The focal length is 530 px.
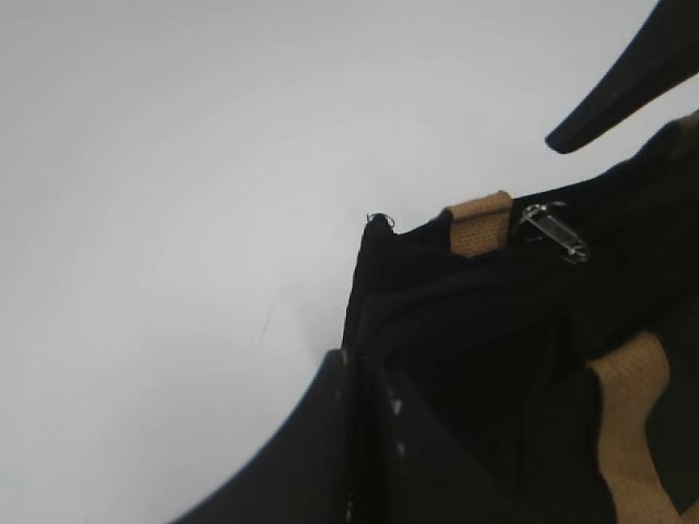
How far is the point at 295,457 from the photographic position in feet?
0.234
